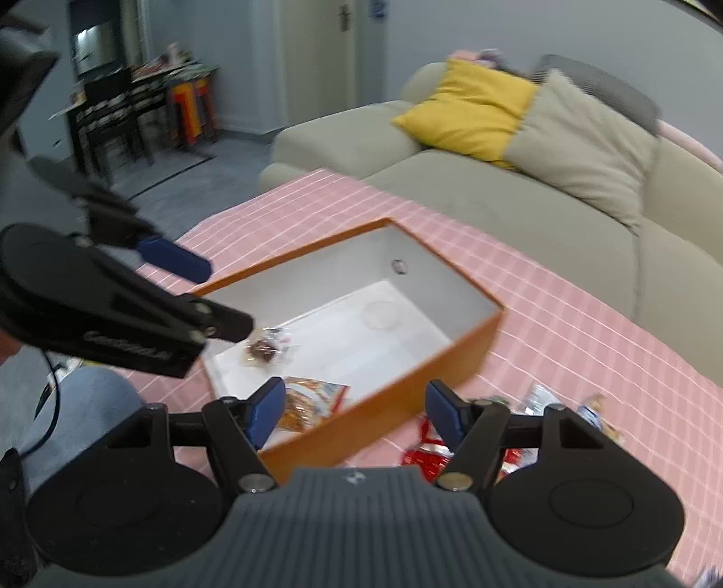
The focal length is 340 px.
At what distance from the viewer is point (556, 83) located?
74.5cm

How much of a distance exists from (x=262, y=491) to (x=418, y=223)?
63.9 cm

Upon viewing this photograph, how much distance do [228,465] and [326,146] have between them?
902 millimetres

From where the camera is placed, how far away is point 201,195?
5.377 ft

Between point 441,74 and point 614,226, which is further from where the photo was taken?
point 441,74

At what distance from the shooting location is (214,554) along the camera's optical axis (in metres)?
0.04

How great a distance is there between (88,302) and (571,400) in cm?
47.6

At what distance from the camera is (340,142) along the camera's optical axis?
85.5 centimetres

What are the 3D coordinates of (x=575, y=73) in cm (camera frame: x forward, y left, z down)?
(76.2, -74.0, -79.1)

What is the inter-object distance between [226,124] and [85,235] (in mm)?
2785

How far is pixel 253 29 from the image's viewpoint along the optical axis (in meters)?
1.56

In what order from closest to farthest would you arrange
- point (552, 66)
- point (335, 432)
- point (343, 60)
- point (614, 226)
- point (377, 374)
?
point (335, 432)
point (377, 374)
point (614, 226)
point (552, 66)
point (343, 60)

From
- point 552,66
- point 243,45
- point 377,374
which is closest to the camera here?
point 377,374

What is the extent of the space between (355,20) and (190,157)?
176.6 cm

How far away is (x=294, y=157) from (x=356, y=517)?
96.2 cm

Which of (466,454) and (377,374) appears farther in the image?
(377,374)

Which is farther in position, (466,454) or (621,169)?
(621,169)

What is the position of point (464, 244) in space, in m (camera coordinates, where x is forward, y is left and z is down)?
(0.595, -0.198, -0.112)

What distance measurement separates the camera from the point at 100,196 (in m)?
0.13

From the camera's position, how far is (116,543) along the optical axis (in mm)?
33

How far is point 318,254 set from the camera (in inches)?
16.44

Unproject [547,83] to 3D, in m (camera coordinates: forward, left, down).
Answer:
(0.759, -0.591, -0.692)

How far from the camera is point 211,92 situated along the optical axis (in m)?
2.18
